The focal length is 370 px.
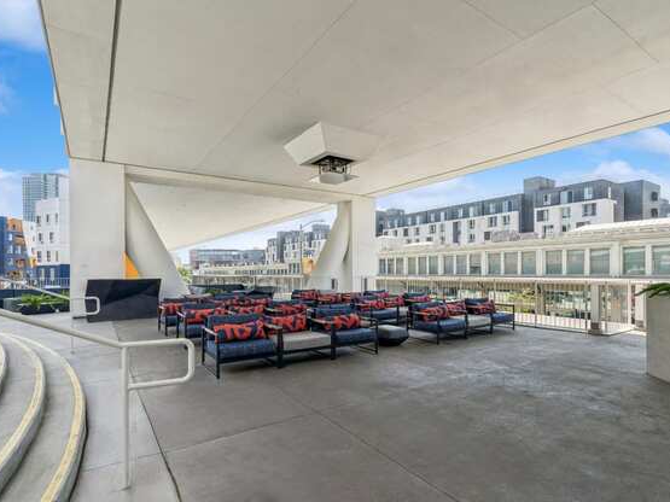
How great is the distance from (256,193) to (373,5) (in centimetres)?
1006

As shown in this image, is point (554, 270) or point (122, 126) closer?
point (122, 126)

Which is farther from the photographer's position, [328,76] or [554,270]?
[554,270]

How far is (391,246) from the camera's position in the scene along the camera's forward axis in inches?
1248

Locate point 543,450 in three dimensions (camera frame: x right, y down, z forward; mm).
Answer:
(1555, 1487, 2747)

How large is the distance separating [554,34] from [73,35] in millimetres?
6086

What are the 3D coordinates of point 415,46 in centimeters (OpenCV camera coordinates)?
(108, -272, 492)

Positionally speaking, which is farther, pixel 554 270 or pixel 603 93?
pixel 554 270

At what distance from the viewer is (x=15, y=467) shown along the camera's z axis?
86.4 inches

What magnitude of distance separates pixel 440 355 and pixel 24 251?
54539 mm

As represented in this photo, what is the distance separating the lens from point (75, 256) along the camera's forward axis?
9949 mm

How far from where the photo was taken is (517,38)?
4.75m

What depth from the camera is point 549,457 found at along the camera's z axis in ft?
8.68

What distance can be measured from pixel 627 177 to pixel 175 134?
48.3 m

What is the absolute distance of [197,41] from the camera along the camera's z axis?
4.86 meters

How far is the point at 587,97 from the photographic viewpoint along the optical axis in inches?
258

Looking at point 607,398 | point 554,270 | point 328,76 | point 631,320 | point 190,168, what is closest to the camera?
point 607,398

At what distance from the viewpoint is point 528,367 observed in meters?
5.10

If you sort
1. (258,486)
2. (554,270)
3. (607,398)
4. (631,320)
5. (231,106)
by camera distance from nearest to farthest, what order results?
(258,486)
(607,398)
(231,106)
(631,320)
(554,270)

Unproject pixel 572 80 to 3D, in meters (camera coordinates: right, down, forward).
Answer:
(3.82, -2.74, 5.92)

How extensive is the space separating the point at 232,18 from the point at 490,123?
223 inches

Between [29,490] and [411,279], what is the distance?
55.4 ft

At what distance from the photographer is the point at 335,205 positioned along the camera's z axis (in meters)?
16.7
